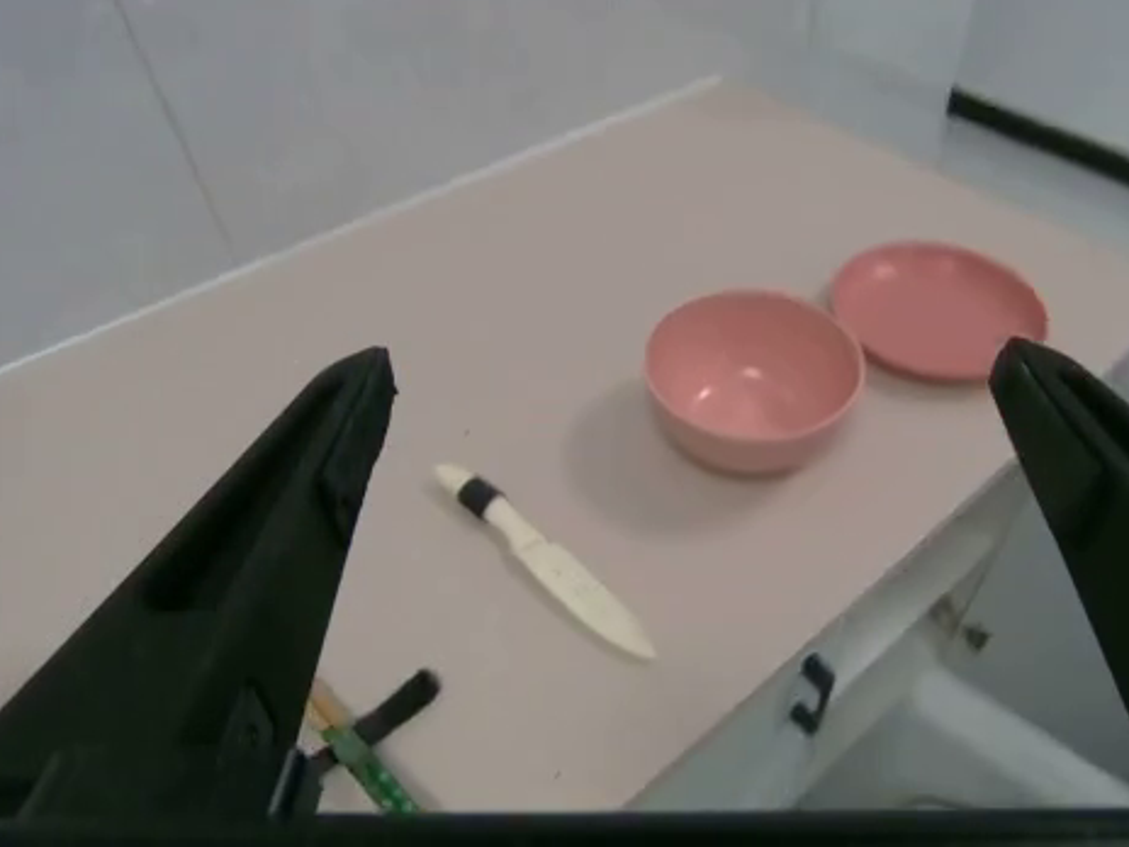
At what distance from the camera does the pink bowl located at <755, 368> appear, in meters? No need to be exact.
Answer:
Approximately 0.60 meters
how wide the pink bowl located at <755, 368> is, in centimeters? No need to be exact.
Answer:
Approximately 14 centimeters
